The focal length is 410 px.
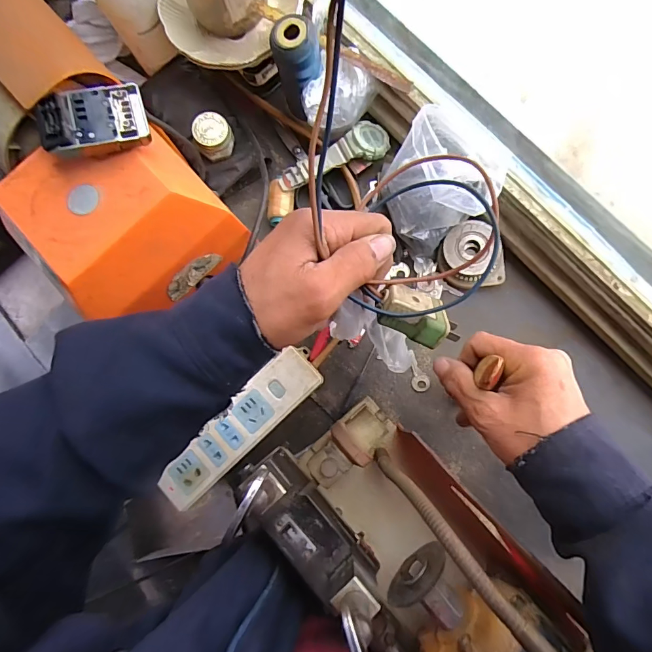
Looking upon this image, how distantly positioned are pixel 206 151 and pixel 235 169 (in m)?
0.034

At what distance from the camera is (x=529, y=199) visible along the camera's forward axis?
0.376 m

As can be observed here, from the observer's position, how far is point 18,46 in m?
0.309

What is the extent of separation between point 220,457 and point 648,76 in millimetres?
1368

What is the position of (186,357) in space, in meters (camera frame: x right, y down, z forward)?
(-0.077, 0.017, 0.227)

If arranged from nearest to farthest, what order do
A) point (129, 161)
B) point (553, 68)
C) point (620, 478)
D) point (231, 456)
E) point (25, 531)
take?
point (25, 531) → point (620, 478) → point (129, 161) → point (231, 456) → point (553, 68)

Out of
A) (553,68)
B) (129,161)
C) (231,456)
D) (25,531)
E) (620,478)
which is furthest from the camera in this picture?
(553,68)

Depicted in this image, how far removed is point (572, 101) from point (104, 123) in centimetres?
133.3

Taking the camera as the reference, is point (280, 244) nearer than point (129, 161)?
Yes

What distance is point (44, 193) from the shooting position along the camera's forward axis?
309 mm

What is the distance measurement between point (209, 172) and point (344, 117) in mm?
153

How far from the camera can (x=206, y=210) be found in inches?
12.77

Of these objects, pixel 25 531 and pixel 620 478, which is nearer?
pixel 25 531

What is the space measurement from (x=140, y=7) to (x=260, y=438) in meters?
0.432

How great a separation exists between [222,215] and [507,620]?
324mm

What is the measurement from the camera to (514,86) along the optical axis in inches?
48.57

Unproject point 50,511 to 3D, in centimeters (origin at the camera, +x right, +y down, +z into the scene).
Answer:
(-14.4, 9.7, 21.5)

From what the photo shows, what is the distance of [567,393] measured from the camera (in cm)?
26.5

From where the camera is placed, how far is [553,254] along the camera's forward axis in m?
0.389

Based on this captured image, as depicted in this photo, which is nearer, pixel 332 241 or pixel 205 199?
pixel 332 241

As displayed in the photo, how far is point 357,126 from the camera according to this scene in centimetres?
43.0

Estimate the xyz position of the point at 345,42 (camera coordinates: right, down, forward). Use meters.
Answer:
(0.019, -0.278, 0.402)

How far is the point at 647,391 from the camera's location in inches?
15.86
